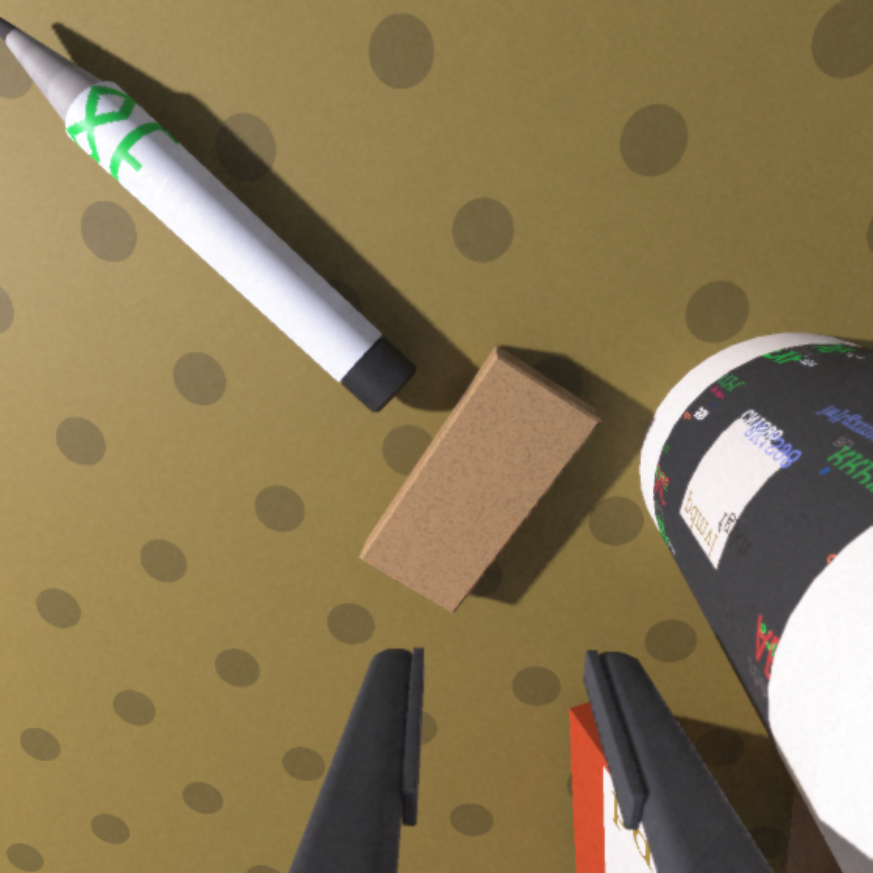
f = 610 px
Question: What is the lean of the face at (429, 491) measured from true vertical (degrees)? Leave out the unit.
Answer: 90

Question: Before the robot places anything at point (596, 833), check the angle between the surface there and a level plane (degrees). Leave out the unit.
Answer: 69

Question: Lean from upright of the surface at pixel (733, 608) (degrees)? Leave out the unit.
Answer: 0

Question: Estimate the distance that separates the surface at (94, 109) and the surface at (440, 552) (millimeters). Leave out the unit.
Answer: 131

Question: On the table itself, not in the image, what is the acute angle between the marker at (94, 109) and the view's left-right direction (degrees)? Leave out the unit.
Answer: 43

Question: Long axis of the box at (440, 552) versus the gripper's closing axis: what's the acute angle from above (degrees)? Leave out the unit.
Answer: 58

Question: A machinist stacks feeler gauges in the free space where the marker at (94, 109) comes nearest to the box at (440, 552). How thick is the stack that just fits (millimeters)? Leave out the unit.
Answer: 14

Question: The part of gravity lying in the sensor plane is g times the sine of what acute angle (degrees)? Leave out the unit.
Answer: 19

